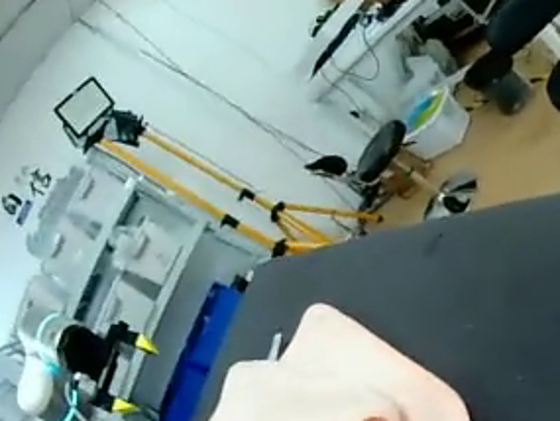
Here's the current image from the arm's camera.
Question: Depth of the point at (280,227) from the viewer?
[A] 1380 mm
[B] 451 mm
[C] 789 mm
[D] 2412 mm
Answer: [D]

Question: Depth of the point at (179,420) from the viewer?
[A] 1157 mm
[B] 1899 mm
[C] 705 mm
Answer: [B]

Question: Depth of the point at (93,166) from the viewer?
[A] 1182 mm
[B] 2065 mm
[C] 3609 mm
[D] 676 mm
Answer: [B]

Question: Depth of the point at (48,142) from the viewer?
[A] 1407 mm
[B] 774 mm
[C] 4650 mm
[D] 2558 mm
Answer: [D]

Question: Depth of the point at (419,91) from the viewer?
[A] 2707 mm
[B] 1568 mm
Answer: [A]

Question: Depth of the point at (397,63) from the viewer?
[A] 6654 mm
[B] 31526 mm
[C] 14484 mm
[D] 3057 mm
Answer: [D]

